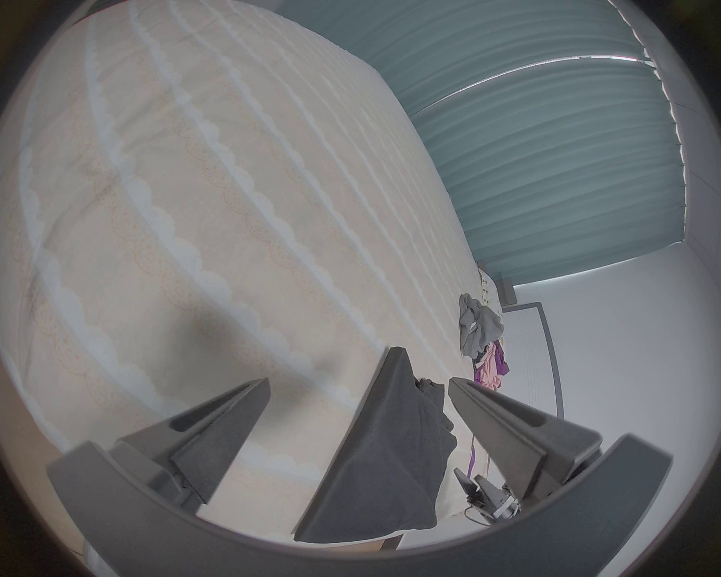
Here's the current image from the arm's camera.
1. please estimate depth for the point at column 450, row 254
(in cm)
65.5cm
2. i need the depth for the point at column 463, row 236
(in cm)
108.7cm
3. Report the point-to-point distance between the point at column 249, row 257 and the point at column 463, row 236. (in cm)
122.9cm
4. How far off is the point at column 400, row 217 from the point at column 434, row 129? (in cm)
129.0cm
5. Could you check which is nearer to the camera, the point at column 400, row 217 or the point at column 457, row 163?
The point at column 400, row 217
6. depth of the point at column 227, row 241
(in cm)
12.2cm
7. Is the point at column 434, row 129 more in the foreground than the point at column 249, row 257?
No
